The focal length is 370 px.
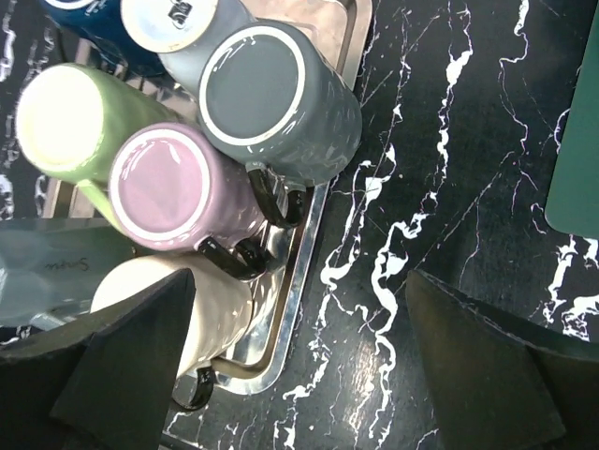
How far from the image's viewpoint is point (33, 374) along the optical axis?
2.37 inches

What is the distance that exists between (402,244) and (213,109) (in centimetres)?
16.7

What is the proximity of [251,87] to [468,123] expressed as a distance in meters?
0.166

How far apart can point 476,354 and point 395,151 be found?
219mm

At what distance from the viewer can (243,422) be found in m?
0.309

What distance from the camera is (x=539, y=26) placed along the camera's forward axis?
263mm

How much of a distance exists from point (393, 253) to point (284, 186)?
0.100 meters

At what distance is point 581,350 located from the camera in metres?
0.069

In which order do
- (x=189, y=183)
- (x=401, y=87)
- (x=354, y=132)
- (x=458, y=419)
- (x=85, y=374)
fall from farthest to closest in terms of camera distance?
(x=401, y=87), (x=354, y=132), (x=189, y=183), (x=458, y=419), (x=85, y=374)

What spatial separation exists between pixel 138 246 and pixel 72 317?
0.081m

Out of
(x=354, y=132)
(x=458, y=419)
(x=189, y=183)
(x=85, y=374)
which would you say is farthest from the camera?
(x=354, y=132)

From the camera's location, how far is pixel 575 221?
25.5cm

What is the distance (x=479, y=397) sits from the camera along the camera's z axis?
0.086 meters

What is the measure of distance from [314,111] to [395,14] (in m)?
0.148

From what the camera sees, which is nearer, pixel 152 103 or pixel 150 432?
pixel 150 432

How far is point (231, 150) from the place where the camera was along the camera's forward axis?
21.5cm

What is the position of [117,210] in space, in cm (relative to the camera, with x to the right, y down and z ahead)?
(-12.0, -1.2, 23.6)

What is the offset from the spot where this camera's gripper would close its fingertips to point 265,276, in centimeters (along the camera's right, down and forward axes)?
(-3.0, 2.0, 15.6)

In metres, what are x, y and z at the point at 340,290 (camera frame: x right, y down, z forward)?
(0.029, 0.049, 0.292)

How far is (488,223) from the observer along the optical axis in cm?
26.9

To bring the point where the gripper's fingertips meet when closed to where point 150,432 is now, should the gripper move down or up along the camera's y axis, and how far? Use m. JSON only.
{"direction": "down", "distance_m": 0.040}

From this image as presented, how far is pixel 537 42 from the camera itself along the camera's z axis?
0.263 m

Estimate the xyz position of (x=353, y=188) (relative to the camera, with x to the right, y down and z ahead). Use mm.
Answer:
(40, -32, 291)

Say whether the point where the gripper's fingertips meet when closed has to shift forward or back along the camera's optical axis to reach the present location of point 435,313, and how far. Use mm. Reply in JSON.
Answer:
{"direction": "back", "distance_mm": 35}

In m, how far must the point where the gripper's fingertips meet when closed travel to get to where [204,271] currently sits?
0.120

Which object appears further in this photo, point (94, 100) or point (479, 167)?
point (479, 167)
